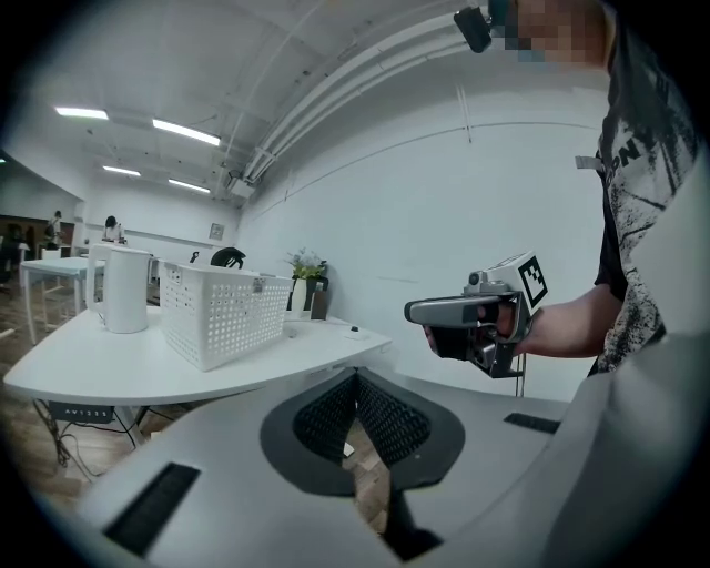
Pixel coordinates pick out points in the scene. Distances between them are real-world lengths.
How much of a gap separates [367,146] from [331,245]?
1041 millimetres

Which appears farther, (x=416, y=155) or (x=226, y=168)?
(x=226, y=168)

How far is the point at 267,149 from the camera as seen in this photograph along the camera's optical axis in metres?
2.022

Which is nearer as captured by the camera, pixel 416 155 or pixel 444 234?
pixel 444 234

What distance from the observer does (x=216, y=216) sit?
4655 mm

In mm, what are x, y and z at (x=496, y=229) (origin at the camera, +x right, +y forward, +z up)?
(727, 692, 292)

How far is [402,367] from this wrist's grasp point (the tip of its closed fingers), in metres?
1.017

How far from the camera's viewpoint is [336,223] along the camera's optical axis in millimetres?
1510

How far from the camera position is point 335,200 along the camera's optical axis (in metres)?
1.558

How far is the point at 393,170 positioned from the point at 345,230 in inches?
24.77

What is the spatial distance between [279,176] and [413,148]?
290.9 cm

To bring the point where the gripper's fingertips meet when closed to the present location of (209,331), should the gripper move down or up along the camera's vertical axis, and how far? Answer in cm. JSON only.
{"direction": "down", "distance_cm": 4.0}

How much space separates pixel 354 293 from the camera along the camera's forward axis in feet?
4.227

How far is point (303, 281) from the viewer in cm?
88.4

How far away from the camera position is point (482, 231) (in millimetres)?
743

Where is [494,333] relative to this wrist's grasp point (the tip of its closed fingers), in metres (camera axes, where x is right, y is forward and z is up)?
(0.167, 0.062, -0.007)

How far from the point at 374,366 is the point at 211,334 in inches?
40.95

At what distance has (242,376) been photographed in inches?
11.89

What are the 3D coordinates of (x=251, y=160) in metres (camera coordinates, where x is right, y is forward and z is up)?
(-2.041, 2.530, 2.467)

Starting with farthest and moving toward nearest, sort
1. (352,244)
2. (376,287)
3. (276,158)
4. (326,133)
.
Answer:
(276,158) > (326,133) > (352,244) > (376,287)

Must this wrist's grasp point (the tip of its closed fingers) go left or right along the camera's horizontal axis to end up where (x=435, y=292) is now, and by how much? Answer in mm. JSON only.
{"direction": "right", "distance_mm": 443}

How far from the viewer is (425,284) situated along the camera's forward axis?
93.5cm

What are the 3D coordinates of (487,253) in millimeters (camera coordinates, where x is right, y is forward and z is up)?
(676, 722, 165)

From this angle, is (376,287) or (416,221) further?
(376,287)

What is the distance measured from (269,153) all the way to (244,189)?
206.0 centimetres

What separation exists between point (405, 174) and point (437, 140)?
35.7 centimetres

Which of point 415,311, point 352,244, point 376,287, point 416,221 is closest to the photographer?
point 415,311
